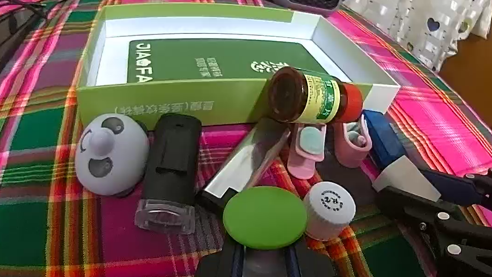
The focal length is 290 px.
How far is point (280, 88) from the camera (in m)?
0.15
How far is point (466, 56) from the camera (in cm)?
81.9
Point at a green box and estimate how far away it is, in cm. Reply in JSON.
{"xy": [216, 99], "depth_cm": 16.5}
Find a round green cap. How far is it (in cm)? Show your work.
Position in the image: (262, 216)
Edges: (223, 218), (306, 218)
Span in the image = 306 - 223 = 83 px
Real span ~ 3.2 cm
Distance = focal length * real span / span in the image = 290 * 3.2 / 83 = 11.2 cm
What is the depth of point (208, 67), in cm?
22.7
